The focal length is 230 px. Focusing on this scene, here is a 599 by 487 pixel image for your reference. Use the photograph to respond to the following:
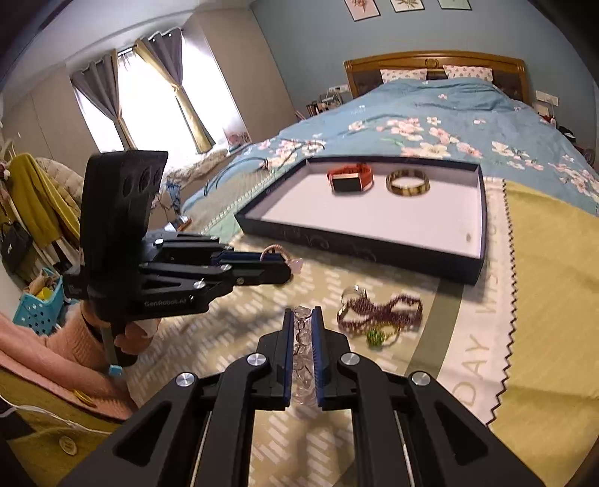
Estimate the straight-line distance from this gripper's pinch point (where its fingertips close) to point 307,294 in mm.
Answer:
80

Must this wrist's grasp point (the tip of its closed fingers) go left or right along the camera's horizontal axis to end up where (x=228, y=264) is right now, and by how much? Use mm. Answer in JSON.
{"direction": "left", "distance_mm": 53}

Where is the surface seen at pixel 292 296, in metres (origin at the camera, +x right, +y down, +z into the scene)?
(-0.007, 0.035, 0.212)

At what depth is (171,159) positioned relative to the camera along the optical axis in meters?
2.078

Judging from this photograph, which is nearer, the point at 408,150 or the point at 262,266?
the point at 262,266

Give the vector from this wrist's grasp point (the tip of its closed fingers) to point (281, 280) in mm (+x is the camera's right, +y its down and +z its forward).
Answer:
(-15, -21, 44)

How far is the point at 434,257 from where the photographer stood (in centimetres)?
15.9

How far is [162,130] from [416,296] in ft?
8.949

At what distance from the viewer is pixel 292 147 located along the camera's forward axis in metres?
0.979

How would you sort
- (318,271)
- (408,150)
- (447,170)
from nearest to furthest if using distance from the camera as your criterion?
(318,271)
(447,170)
(408,150)

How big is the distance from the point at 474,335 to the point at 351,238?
134mm

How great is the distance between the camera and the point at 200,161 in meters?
2.015

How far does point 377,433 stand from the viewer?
0.146ft

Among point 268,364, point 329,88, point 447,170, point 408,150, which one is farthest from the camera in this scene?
point 329,88

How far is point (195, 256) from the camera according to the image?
184 mm

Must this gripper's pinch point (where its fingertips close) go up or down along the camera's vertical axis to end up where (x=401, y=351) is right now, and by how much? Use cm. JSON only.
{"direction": "down", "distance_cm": 2.8}

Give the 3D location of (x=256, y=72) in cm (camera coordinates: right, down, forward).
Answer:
(-52.4, -220.1, 200.9)

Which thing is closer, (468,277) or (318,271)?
(468,277)

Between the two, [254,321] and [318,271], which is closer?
[254,321]

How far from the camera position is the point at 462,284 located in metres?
0.156

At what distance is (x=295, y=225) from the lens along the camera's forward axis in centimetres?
23.9

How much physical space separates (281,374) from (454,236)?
0.211 meters

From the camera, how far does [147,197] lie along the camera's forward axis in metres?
0.146

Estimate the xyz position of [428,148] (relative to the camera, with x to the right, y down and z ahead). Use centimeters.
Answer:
(33.3, -29.1, 48.4)

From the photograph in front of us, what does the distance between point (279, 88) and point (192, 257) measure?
119.27 inches

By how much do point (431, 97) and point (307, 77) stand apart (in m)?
1.738

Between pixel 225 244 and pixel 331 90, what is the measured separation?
271.0 centimetres
